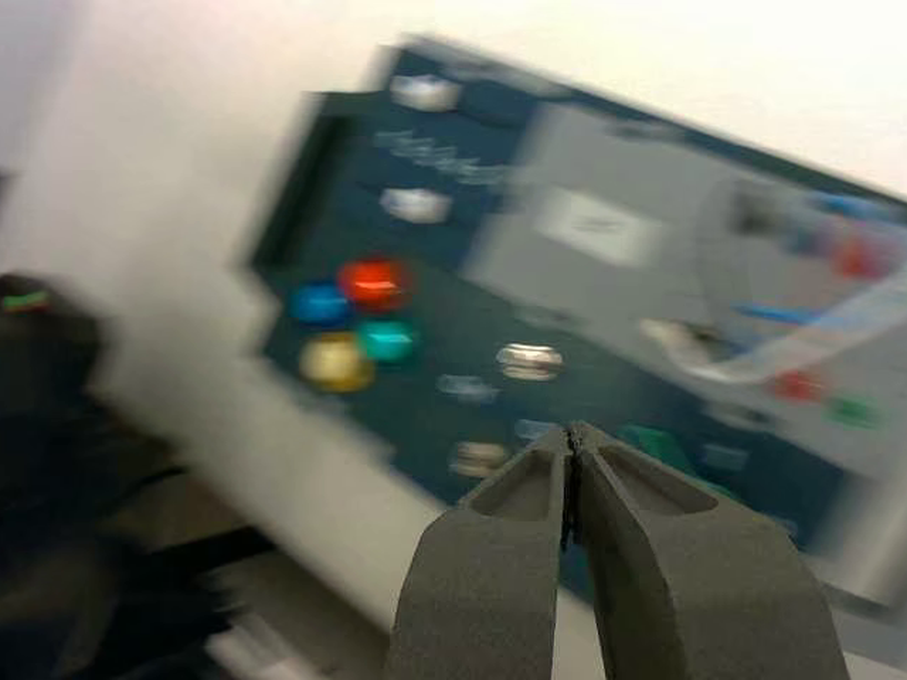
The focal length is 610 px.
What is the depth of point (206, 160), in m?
0.47
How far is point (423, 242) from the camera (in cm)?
32.0
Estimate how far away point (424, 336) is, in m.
0.31
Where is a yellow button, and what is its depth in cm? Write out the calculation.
Pixel: (333, 361)
Edge pixels: (334, 331), (338, 392)
Size in pixels = sqrt((338 - 334)^2 + (392 - 331)^2) = 61 px
True size: about 3.3 cm
Depth = focal length * true size / size in pixels = 610 * 3.3 / 61 = 33.0 cm
